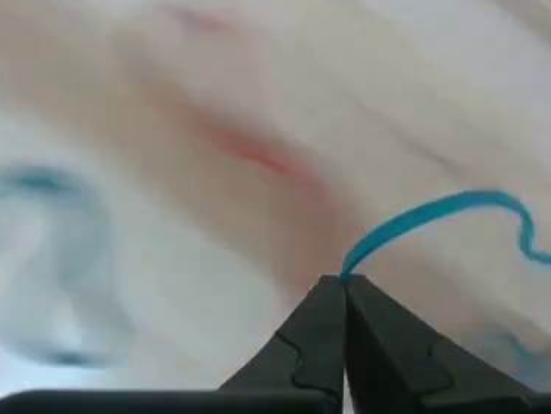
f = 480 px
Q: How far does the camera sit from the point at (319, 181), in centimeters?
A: 15.8 cm
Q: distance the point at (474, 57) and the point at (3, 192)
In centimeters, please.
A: 16.7 cm
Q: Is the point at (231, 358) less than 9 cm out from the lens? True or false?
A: false
